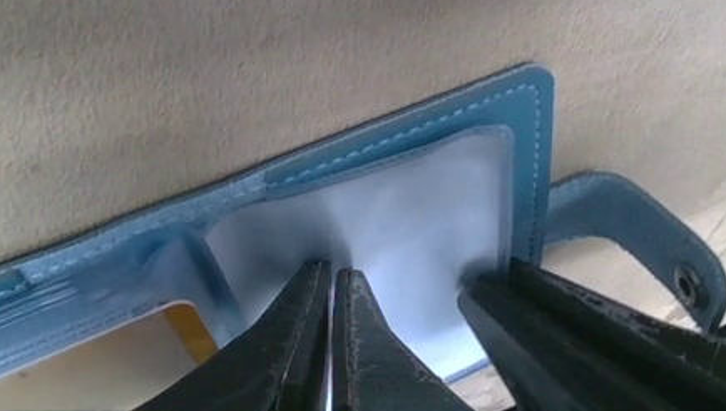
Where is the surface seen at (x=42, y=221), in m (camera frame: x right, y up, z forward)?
(-0.052, -0.002, 0.118)

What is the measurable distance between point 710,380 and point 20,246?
4.62 inches

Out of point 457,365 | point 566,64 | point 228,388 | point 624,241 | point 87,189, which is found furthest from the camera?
point 457,365

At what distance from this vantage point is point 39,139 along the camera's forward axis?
0.107m

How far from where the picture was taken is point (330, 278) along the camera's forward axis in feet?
0.481

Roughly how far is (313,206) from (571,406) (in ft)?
0.200

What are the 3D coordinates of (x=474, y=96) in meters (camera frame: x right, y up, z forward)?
(0.021, 0.021, 0.134)

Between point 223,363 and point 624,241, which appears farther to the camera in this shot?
point 624,241

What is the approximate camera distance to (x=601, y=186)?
6.57 inches

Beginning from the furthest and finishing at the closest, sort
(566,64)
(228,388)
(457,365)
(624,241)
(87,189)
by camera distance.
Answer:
(457,365)
(624,241)
(566,64)
(87,189)
(228,388)

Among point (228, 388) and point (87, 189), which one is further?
point (87, 189)

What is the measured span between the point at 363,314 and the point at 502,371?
0.061 meters

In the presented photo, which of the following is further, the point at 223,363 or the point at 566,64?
the point at 566,64

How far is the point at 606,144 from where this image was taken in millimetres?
164

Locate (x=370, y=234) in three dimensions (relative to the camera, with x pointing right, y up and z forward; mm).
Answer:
(2, -6, 147)

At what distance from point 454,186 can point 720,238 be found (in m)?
0.122

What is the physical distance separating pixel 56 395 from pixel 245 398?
8.0cm

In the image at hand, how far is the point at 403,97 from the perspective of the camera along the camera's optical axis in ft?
0.424

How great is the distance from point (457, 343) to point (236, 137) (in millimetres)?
90

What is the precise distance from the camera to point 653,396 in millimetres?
129

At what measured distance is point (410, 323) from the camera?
17.0 cm

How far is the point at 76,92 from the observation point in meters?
0.104

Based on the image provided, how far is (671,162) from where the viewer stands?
18.1 cm
